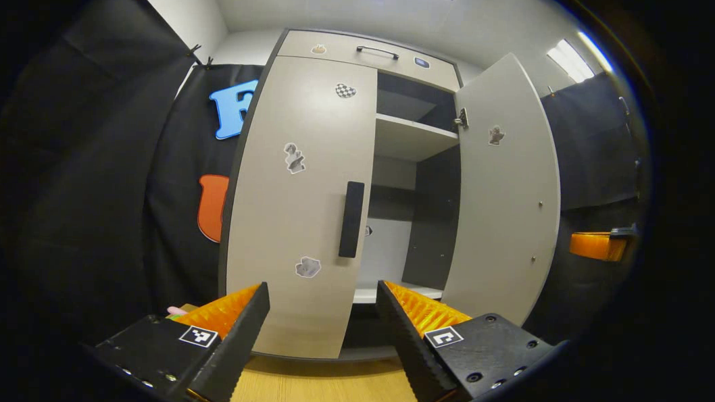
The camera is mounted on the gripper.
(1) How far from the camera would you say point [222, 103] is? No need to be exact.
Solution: 0.70 m or so.
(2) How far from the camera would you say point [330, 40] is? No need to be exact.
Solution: 0.40 m or so.
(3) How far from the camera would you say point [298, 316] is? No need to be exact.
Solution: 0.34 m or so.
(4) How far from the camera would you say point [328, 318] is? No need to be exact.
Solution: 0.35 m or so.
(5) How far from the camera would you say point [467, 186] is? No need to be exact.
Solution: 0.43 m or so.
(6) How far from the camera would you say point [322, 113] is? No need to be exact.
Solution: 0.37 m or so.
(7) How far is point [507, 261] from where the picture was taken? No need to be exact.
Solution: Roughly 0.29 m.
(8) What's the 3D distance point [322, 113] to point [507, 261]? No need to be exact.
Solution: It comes to 0.45 m.
